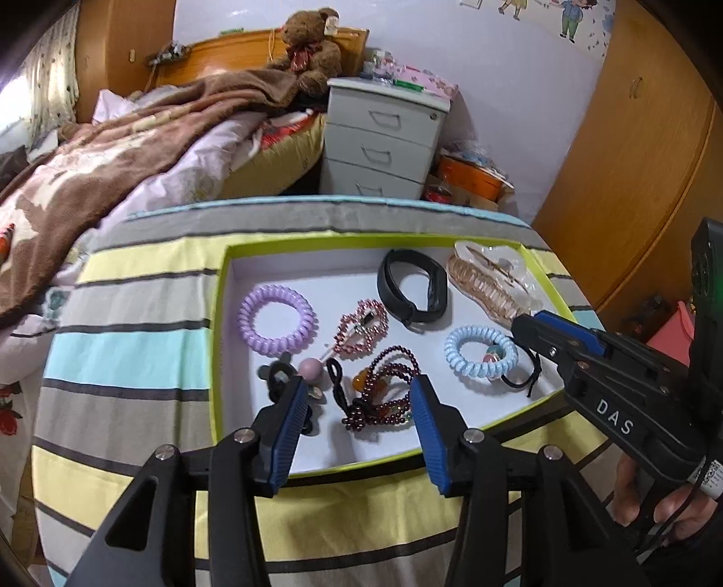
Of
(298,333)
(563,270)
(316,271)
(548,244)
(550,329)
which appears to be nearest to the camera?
(550,329)

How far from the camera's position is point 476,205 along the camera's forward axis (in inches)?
40.94

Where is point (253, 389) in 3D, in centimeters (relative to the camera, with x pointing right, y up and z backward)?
(-6.1, -4.6, -15.0)

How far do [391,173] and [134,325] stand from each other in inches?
36.20

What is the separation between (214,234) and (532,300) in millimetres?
278

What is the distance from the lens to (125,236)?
8.36 inches

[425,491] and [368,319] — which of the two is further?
[368,319]

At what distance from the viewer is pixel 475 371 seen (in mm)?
159

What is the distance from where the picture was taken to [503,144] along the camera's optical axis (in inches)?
39.58

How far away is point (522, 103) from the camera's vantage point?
0.817 meters

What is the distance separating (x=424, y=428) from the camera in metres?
0.093

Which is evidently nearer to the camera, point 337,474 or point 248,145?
point 337,474

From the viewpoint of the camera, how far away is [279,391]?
13.9cm

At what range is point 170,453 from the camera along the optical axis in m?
0.063

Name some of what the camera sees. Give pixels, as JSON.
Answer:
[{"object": "dark-red beaded bracelet", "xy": [384, 393]}]

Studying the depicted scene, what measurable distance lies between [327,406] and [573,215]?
1140mm

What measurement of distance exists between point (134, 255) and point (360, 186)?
88.5 centimetres

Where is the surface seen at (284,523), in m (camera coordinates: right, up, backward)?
(-0.037, -0.109, -0.108)
